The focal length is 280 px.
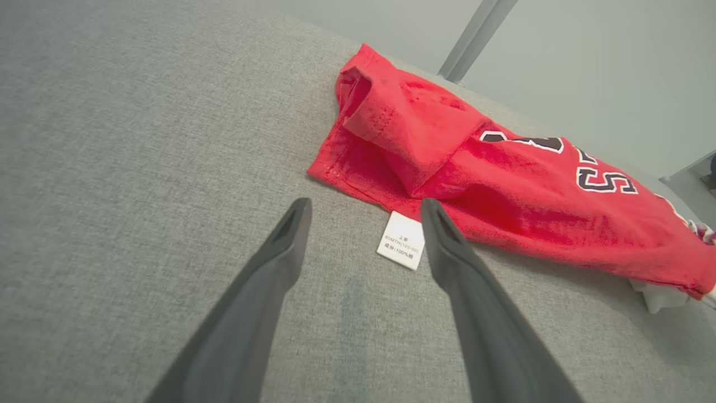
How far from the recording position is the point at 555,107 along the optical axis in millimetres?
727

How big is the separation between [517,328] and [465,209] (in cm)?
13.2

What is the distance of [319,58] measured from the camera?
25.8 centimetres

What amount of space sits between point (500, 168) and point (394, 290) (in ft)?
0.37

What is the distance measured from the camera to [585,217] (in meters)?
0.18

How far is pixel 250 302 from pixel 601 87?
93.6 centimetres

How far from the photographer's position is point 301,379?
11.4 cm

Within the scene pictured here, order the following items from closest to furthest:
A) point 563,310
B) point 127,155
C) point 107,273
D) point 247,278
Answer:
point 247,278, point 107,273, point 127,155, point 563,310

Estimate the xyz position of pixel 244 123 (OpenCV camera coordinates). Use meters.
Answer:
(-0.074, -0.045, 0.177)

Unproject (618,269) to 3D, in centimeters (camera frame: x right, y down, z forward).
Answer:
(18.4, 5.5, 18.7)

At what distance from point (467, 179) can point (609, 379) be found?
159 mm

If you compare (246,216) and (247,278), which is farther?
(246,216)

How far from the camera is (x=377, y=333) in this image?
0.443 ft

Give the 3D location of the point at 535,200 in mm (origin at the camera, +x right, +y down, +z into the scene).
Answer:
(114, 5, 176)

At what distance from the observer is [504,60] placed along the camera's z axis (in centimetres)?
63.7

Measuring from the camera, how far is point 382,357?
0.13m

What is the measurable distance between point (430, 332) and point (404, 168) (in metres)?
0.09

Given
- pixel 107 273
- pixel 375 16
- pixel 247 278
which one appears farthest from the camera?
pixel 375 16

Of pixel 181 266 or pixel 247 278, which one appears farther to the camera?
pixel 181 266

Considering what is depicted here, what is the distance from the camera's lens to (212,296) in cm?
11.8

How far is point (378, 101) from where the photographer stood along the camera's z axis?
0.497ft

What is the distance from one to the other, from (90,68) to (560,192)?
0.32 m

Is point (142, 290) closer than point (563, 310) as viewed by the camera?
Yes
